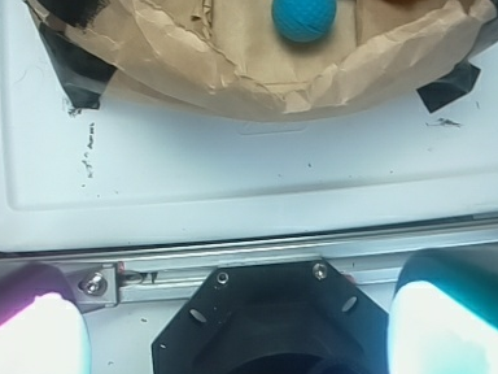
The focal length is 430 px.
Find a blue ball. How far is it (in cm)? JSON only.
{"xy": [305, 9], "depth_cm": 25.4}
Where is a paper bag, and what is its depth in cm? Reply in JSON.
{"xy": [152, 29], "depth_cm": 15.7}
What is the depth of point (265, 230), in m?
0.28
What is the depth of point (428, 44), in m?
0.16
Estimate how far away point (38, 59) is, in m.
0.29
